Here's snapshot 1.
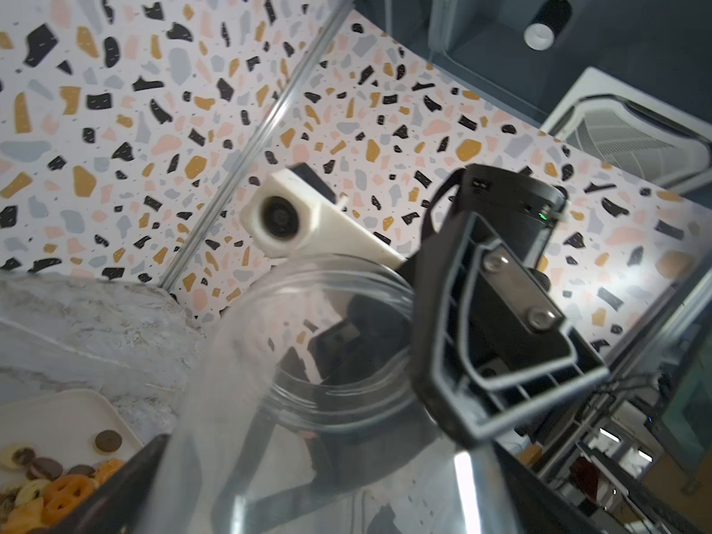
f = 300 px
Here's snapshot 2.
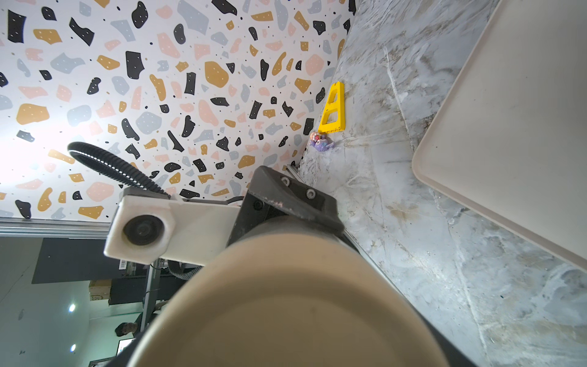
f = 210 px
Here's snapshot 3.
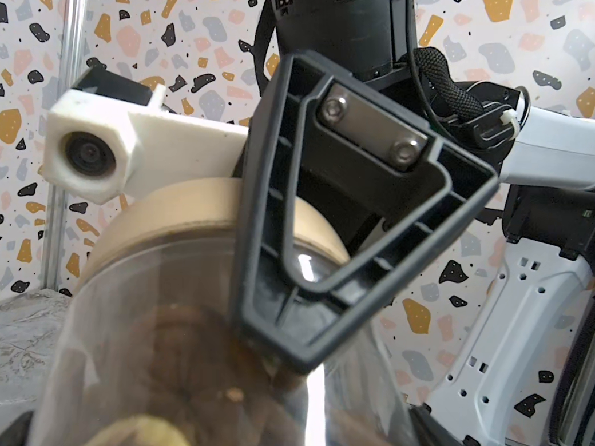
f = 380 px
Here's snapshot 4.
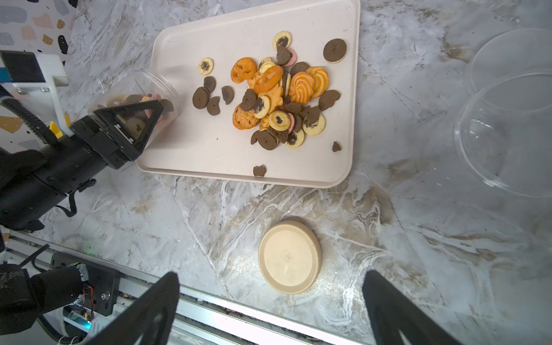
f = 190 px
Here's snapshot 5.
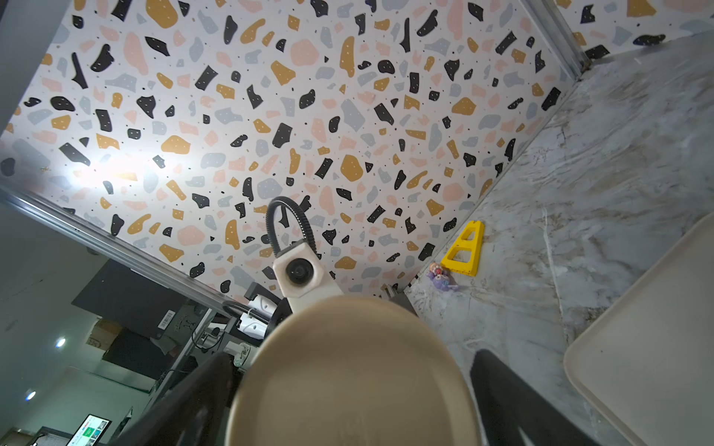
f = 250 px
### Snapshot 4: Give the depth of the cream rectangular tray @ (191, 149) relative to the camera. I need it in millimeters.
337

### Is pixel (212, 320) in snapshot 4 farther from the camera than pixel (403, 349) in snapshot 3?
No

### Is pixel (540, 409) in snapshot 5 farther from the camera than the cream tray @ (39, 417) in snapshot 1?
No

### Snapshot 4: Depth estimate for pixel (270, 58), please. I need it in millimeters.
298

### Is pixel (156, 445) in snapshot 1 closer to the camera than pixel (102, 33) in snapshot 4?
Yes

